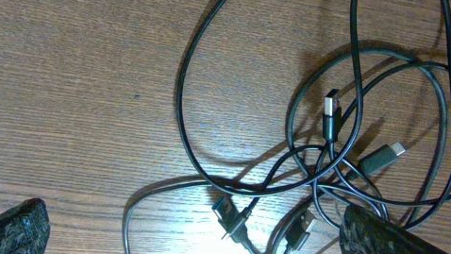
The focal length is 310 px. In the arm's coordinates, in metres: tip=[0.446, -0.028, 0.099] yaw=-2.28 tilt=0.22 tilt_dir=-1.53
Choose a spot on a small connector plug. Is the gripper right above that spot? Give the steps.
Small connector plug: pixel (330, 120)
Spot straight below the gripper: (171, 115)
Offset right in the image ≈ 0.101 m
Offset up in the image ≈ -0.002 m
Image right, in the arm's axes = (cos(yaw), sin(yaw)) = (cos(-2.28), sin(-2.28)) = (-0.651, -0.759)
Image up, in the arm's axes = (-sin(yaw), cos(yaw)) = (0.759, -0.651)
Move = offset right * image right + offset up * image up = 0.101 * (-0.651, -0.759) + (-0.002) * (0.759, -0.651) = (-0.067, -0.075) m
New position = tip + move = (0.446, -0.028) + (-0.067, -0.075) = (0.379, -0.103) m
Distance to move = sqrt((-0.067)^2 + (-0.075)^2) = 0.101 m
Lined up (within 0.02 m)? 0.101 >= 0.02, so no
